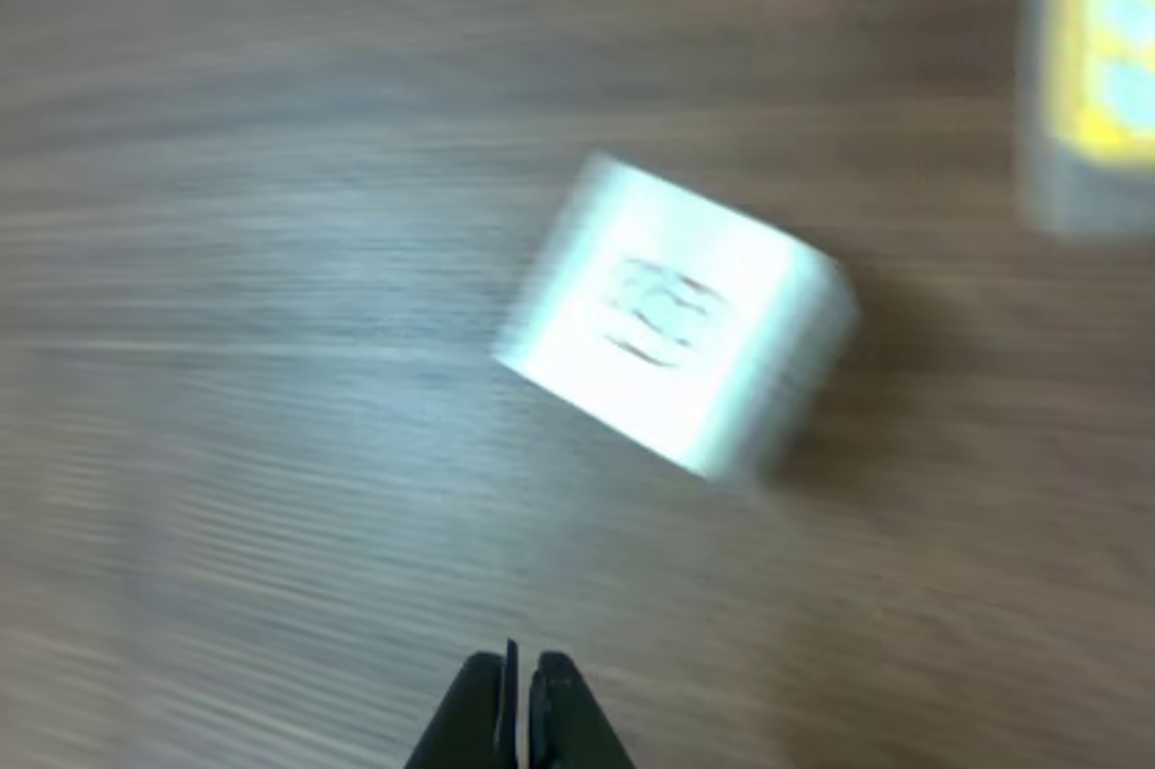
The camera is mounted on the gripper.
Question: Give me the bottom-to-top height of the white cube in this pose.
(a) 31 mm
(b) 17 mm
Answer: (a)

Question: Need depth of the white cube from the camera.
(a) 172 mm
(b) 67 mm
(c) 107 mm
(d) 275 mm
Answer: (c)

